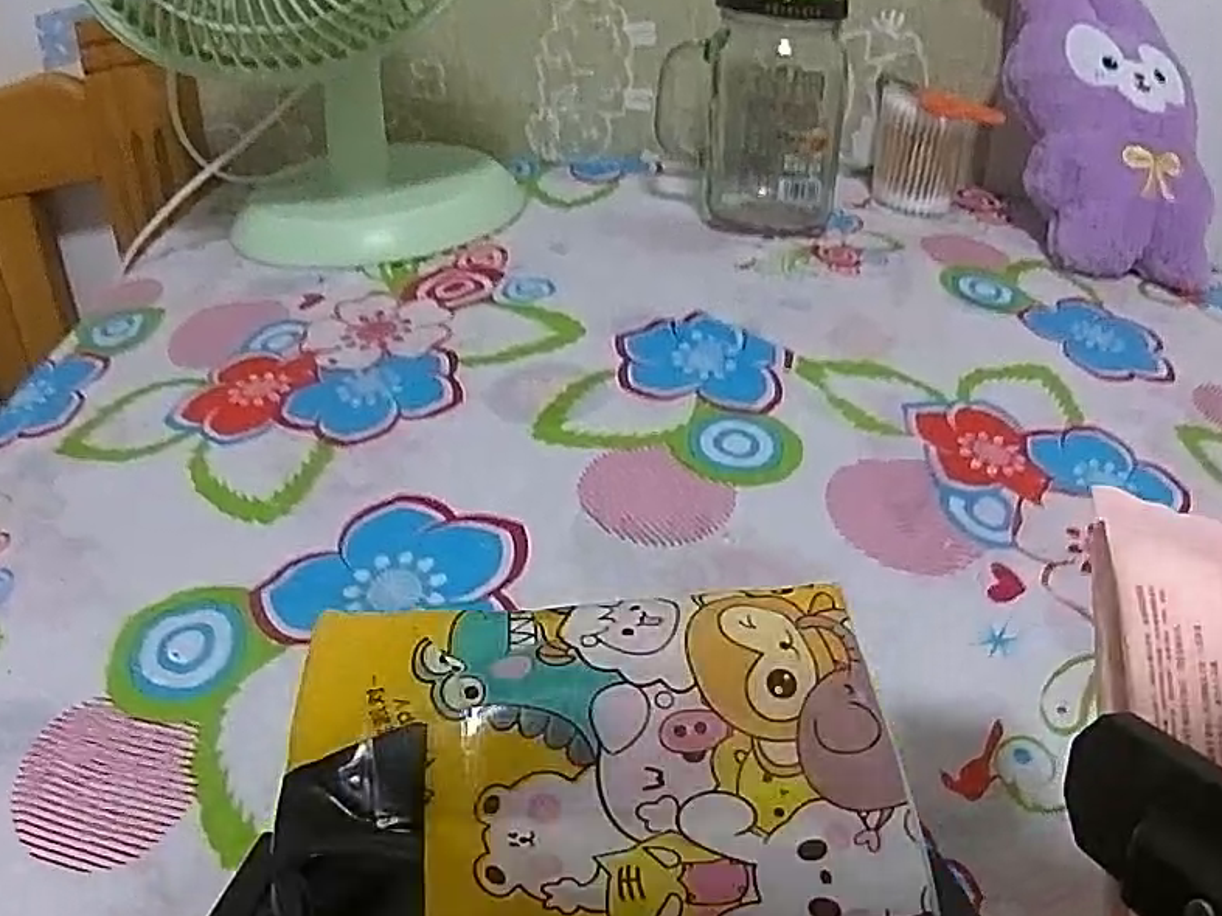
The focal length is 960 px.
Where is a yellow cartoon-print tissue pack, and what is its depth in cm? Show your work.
Position in the image: (579, 809)
Opposite edges: (275, 827), (905, 787)
Apparent size = √((905 − 275)² + (827 − 787)²) = 631 px
Actual size ≈ 7.3 cm
Depth = focal length × actual size / apparent size = 960 × 7.3 / 631 = 11.1 cm
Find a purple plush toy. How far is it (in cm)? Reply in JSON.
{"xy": [1123, 193], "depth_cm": 46.6}
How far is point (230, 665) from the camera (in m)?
0.266
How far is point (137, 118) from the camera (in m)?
0.531
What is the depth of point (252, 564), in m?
0.298
